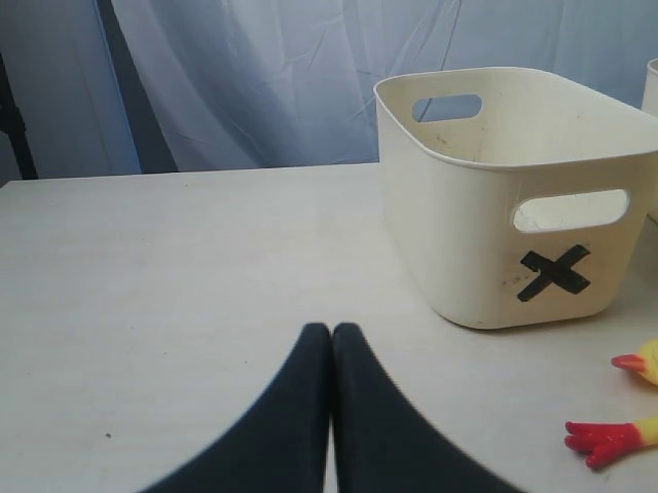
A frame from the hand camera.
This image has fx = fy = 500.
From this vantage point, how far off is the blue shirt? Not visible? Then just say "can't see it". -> can't see it
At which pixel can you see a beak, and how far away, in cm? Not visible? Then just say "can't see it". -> (x=640, y=365), 34 cm
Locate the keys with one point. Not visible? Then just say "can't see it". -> can't see it
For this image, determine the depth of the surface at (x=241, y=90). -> Maybe 85 cm.
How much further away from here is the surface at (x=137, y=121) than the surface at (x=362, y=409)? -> The surface at (x=137, y=121) sits 87 cm further back.
